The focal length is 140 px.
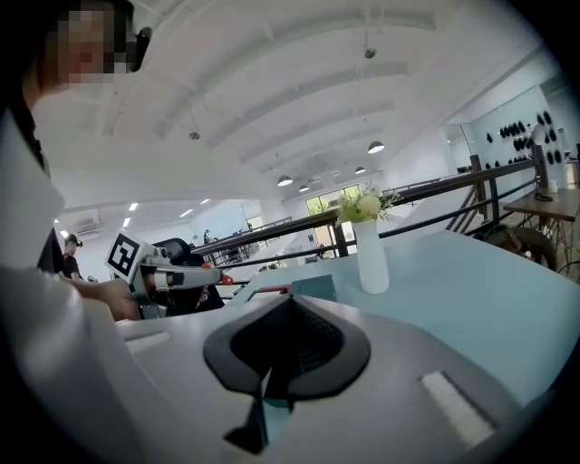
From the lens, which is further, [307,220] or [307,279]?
[307,220]

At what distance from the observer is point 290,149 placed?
4.566 metres

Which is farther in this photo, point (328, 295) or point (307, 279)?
point (307, 279)

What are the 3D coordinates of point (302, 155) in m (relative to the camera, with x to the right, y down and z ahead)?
(0.376, -2.920, 5.075)

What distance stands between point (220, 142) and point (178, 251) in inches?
150.18

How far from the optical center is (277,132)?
3612 mm

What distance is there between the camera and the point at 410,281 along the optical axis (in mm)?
349

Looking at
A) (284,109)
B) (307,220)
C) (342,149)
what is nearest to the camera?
(307,220)

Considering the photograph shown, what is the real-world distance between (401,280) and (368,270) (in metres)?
0.146

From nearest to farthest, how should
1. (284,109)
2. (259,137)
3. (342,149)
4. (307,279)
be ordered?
1. (307,279)
2. (284,109)
3. (259,137)
4. (342,149)

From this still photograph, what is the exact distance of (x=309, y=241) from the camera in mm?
8596

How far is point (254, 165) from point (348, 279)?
5482mm

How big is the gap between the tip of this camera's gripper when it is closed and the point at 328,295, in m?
0.300

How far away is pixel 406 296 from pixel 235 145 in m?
4.769

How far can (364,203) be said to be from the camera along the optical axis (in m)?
0.346

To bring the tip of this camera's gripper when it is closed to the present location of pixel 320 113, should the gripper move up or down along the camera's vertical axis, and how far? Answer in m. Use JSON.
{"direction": "up", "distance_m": 3.277}

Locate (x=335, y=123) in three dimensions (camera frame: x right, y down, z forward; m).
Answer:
(1.358, -3.321, 3.609)

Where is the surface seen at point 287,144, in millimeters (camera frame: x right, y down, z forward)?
(-174, -2885, 4268)

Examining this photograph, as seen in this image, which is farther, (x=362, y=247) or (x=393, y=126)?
(x=393, y=126)

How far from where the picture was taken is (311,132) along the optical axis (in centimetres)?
389.7

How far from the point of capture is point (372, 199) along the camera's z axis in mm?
340

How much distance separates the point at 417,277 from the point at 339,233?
533mm

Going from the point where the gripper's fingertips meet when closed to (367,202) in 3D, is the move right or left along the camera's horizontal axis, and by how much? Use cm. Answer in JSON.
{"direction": "right", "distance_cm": 21.0}

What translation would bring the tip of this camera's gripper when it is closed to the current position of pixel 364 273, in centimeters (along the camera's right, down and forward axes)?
(23.1, 8.6, 28.1)

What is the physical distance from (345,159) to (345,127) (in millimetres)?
2192

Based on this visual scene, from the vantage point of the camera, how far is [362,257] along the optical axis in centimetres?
38.8

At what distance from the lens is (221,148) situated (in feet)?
11.452
